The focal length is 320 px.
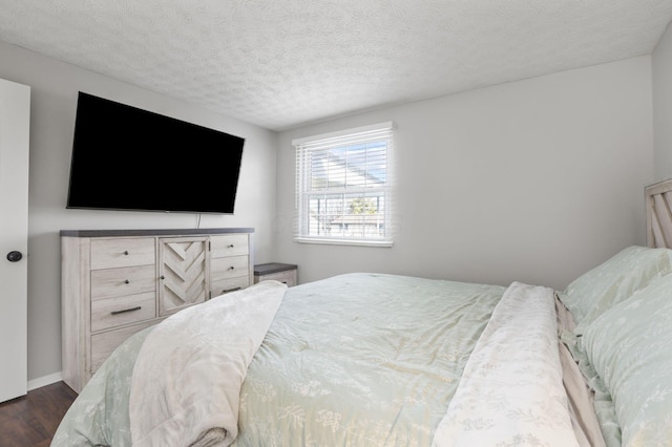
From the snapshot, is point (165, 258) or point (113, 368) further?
point (165, 258)

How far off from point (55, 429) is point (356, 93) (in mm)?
3166

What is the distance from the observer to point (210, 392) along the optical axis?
92 cm

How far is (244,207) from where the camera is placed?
3.75 metres

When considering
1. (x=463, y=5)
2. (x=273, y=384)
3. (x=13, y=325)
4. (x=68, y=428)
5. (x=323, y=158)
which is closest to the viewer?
(x=273, y=384)

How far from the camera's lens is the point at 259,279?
133 inches

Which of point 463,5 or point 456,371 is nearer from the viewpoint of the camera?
point 456,371

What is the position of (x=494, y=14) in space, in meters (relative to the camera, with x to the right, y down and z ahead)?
(0.91, -1.20, 1.83)

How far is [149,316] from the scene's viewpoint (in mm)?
2469

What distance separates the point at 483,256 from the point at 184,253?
8.45ft

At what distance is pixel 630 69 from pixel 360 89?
1.97 meters

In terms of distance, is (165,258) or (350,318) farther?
(165,258)

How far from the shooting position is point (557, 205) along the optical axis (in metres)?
2.48

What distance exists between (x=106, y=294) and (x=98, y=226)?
680 mm

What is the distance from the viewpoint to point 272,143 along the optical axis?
411 cm

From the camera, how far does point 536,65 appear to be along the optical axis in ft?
7.84

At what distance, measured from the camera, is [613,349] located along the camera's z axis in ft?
2.91

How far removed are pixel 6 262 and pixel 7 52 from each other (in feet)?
4.64

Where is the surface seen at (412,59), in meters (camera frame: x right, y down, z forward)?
(0.55, -1.20, 2.32)

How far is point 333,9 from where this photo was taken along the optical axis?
179cm

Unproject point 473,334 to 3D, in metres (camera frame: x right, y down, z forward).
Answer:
(0.55, 0.45, 1.28)

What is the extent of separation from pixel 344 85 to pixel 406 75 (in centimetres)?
53

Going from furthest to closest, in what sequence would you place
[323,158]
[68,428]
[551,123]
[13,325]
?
[323,158] > [551,123] > [13,325] > [68,428]
